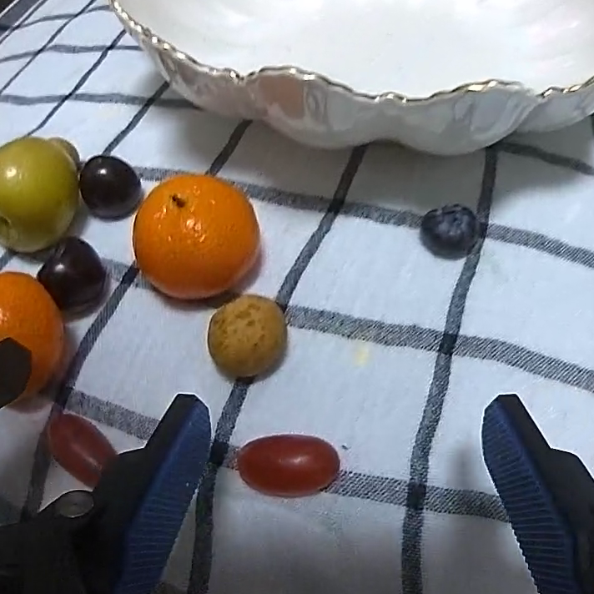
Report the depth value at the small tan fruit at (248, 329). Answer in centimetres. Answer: 15.3 centimetres.
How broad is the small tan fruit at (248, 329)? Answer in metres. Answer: 0.025 metres.
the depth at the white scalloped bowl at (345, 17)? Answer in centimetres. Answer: 29.7 centimetres.
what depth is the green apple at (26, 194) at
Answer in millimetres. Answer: 171 millimetres.
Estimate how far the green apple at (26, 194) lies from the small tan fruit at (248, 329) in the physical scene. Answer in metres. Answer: 0.107 metres.
